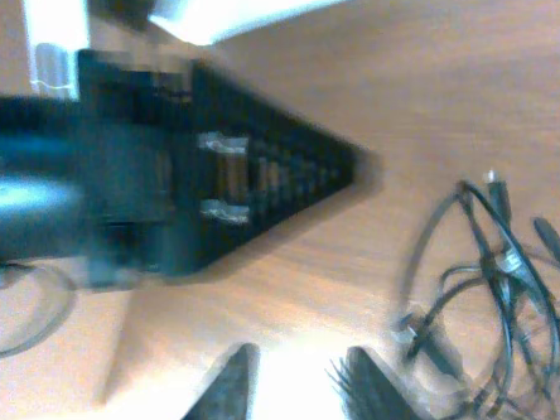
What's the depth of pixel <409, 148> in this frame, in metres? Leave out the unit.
0.484
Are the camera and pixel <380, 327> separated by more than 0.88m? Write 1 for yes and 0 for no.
0
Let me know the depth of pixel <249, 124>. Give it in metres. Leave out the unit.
0.131
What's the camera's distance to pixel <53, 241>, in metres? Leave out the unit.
0.127
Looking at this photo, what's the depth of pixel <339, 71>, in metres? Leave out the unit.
0.604
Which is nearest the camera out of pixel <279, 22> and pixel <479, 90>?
pixel <479, 90>
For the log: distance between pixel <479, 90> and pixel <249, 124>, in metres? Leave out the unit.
0.399
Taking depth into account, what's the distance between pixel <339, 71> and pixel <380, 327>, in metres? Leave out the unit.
0.371
